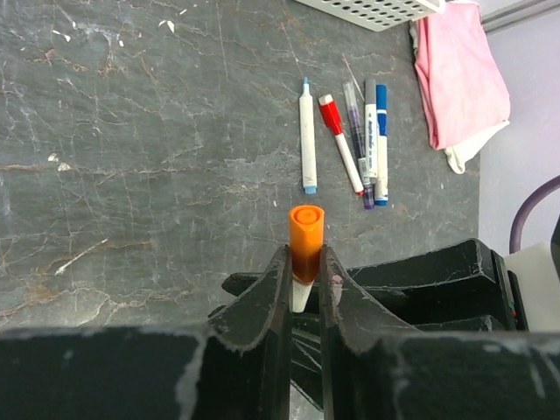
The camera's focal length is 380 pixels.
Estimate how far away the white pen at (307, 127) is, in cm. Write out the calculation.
True span ≈ 11.2 cm
Edges: (305, 78), (310, 193)
Apparent span = √((310 − 305)² + (193 − 78)²) = 115 px
Depth = focal length × true span / apparent span = 380 × 11.2 / 115 = 37.0 cm
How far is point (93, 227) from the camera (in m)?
0.230
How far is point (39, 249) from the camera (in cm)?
21.0
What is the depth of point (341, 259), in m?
0.395
